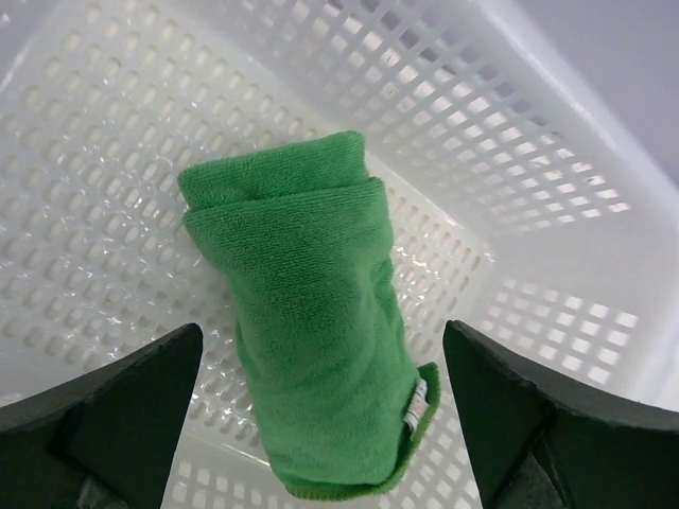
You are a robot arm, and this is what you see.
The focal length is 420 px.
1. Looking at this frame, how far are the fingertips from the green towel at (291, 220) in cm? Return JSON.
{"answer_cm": 4.2}
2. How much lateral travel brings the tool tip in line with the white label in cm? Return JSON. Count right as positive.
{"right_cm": 4.4}
